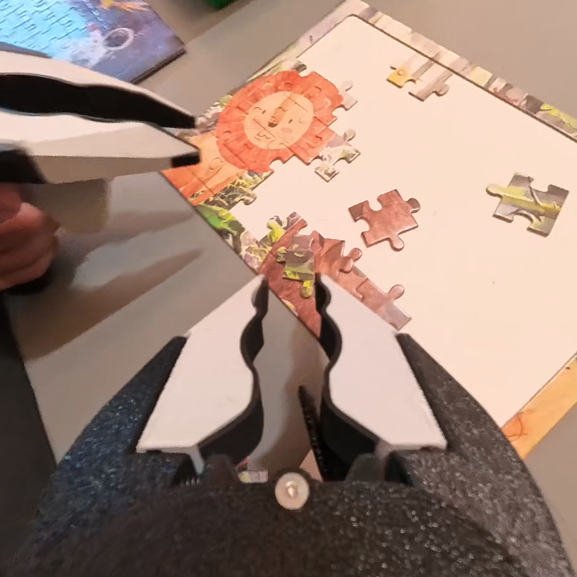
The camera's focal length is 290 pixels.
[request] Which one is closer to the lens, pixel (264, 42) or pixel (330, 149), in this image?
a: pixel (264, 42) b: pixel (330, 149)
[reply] b
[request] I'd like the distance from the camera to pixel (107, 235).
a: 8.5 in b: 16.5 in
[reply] a
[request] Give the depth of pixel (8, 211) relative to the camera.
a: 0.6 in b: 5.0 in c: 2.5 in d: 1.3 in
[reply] b
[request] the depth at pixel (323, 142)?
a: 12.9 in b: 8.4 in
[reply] b
